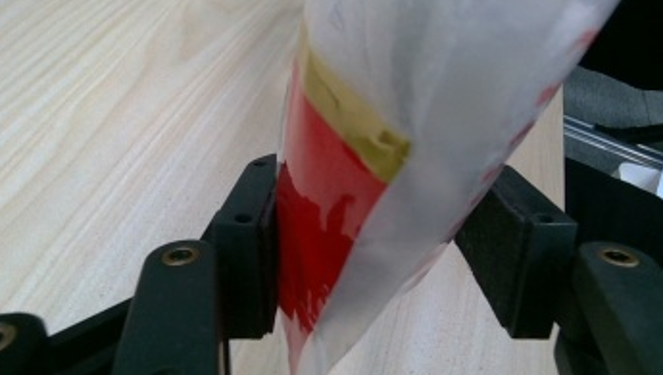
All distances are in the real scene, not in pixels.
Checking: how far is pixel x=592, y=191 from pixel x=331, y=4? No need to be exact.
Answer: About 378 mm apart.
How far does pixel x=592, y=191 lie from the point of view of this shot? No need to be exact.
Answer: Approximately 358 mm.
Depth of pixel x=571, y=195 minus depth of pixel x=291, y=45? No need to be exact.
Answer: 67 mm farther.
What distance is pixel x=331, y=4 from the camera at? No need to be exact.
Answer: 60 mm, roughly.
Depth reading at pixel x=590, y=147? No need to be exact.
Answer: Close to 1213 mm.
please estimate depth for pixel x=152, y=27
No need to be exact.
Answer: About 270 mm.
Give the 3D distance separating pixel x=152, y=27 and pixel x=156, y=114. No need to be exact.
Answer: They're about 76 mm apart.
